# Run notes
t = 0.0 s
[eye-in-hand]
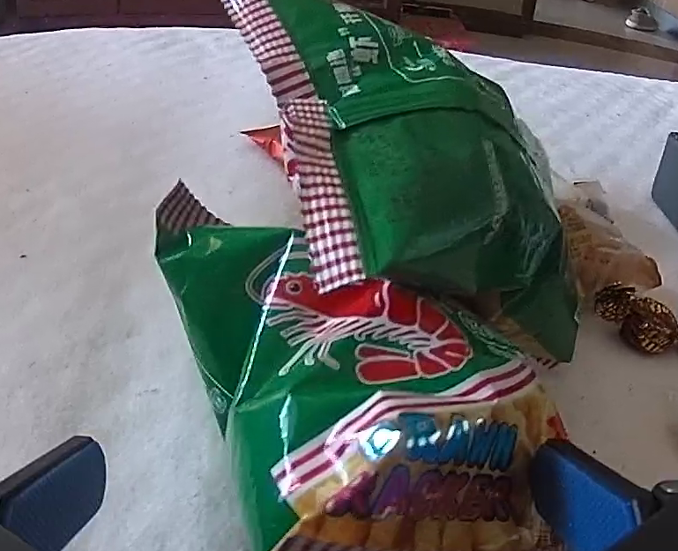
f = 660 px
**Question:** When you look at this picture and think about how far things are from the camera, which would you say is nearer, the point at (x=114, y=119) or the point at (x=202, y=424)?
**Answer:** the point at (x=202, y=424)

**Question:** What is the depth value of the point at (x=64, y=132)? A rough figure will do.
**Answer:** 39 cm

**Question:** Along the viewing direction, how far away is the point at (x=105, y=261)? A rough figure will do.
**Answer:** 29 cm

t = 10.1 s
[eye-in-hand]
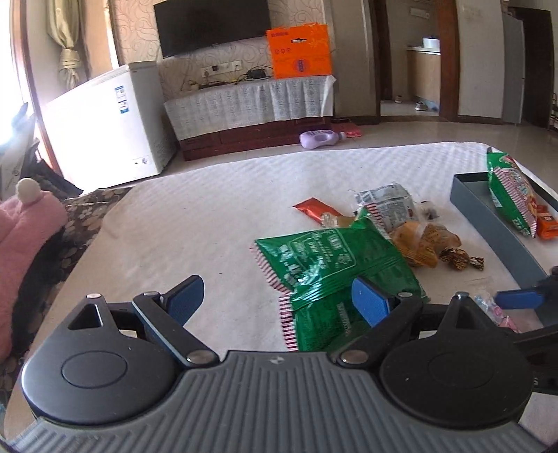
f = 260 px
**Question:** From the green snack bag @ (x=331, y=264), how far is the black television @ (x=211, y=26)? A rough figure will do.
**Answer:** 241 cm

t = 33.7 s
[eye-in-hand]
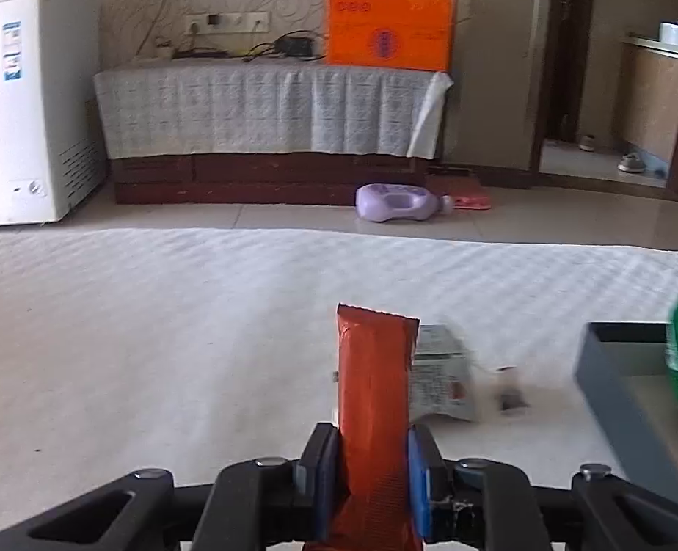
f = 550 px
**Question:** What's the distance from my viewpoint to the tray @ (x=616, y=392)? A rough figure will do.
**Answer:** 29 cm

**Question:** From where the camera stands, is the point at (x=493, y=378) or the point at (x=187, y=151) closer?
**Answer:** the point at (x=493, y=378)

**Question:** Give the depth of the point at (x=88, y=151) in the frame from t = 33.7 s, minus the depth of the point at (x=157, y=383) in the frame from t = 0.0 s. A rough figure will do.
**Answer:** 189 cm

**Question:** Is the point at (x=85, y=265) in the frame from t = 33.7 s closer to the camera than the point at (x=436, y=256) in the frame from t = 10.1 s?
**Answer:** no

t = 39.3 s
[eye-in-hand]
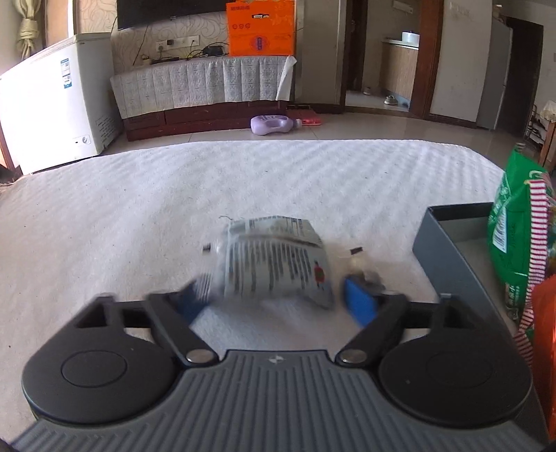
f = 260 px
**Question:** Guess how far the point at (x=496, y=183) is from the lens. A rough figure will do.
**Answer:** 31 cm

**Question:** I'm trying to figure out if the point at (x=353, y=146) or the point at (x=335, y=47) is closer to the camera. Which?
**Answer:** the point at (x=353, y=146)

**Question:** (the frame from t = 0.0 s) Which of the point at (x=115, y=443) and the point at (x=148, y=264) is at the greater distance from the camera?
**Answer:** the point at (x=148, y=264)

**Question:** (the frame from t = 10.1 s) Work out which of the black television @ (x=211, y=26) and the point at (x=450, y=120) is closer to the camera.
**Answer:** the black television @ (x=211, y=26)

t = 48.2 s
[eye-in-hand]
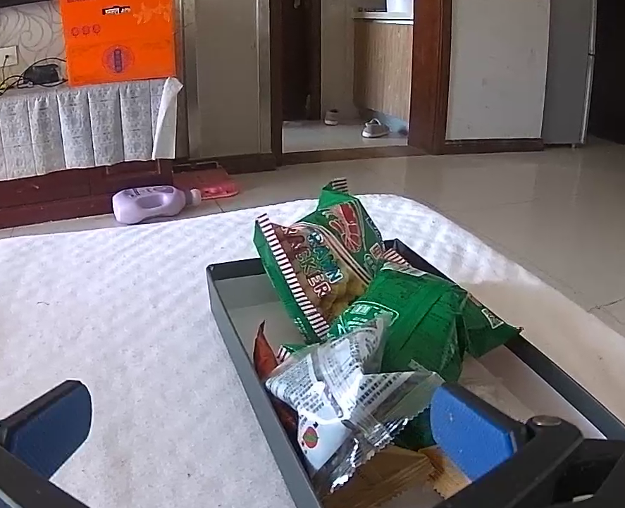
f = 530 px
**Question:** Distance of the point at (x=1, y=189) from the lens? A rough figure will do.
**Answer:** 189 cm

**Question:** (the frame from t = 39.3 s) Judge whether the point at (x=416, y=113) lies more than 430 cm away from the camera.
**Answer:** no

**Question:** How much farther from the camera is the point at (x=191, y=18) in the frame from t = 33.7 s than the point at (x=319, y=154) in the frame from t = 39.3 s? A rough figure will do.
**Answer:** 188 cm

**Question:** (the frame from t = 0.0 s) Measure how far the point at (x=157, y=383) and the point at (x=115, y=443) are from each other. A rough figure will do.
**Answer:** 3 cm

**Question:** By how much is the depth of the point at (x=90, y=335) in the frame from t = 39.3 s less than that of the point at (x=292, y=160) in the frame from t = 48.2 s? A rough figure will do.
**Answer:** 292 cm

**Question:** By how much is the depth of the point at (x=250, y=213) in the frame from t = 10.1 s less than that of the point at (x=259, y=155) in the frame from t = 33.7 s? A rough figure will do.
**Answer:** 168 cm

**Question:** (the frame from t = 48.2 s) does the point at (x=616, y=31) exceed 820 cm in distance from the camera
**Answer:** no

